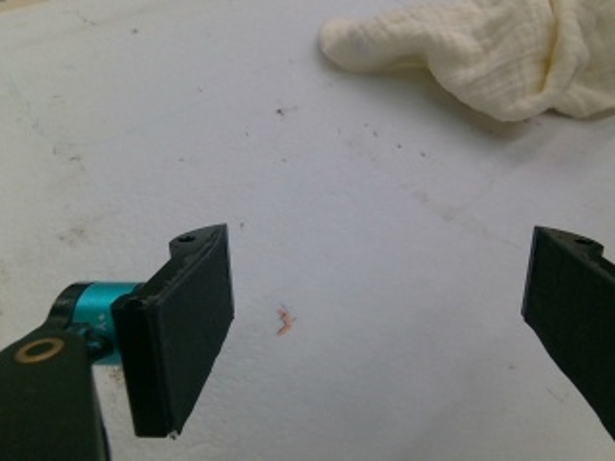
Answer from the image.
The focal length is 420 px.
Pixel (x=85, y=164) appears at a camera distance of 9.0 in.
The camera sees pixel (x=356, y=219) at a depth of 7.8 in.
The camera is separated from pixel (x=339, y=379) by 5.9 in.
The range from the camera to pixel (x=183, y=70) is 11.3 in.
From the lens, pixel (x=298, y=360) is about 6.1 in away.
Looking at pixel (x=565, y=396) and pixel (x=508, y=262), what sits nearer the lens is pixel (x=565, y=396).
